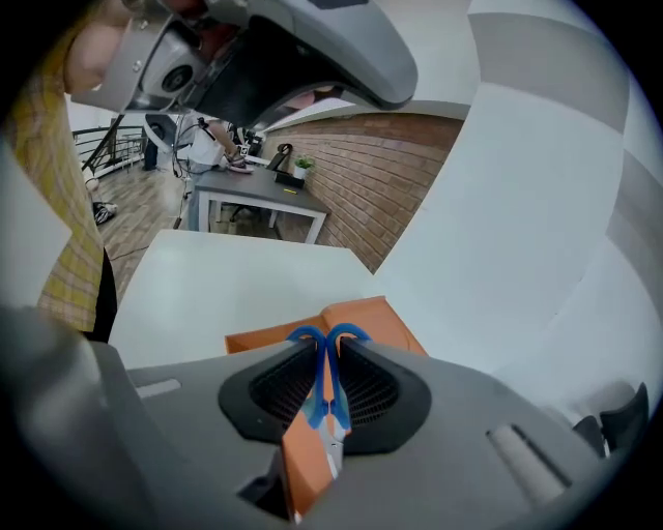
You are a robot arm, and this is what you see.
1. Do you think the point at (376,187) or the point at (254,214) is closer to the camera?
the point at (376,187)
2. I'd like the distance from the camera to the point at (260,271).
32.1 cm
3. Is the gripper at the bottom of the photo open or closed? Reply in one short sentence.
The gripper is closed on the blue-handled object.
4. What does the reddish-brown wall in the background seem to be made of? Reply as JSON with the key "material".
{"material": "brick"}
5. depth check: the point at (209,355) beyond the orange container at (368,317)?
no
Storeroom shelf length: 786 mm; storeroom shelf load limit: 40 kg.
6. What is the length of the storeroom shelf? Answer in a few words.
786 mm
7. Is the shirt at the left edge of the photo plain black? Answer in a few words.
No, it isn't.
